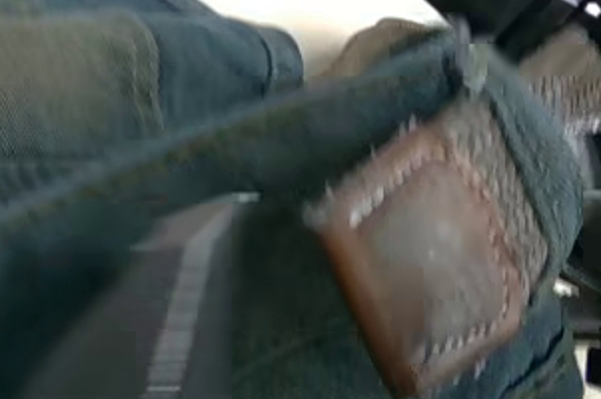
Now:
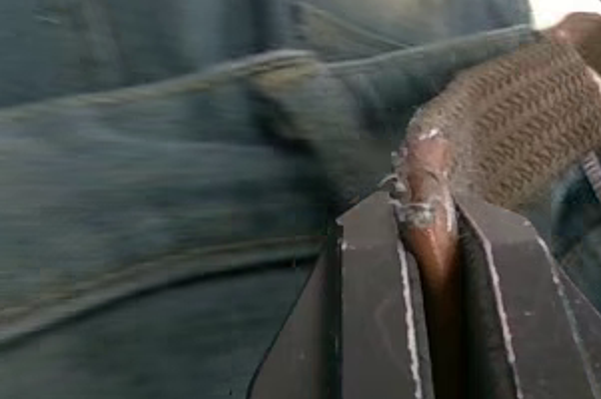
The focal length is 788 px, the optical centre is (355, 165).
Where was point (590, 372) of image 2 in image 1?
on the gripper
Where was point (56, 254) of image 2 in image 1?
out of view
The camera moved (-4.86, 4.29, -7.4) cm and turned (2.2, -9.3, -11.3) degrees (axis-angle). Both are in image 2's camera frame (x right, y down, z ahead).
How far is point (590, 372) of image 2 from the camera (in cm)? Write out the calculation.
Same point in image 1: it moves with the camera, so can't triangulate
Depth by eye ≈ 6.6 cm
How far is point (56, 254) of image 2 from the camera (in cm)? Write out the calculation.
Same point in image 1: out of view, so can't triangulate
Depth by eye ≈ 13.0 cm
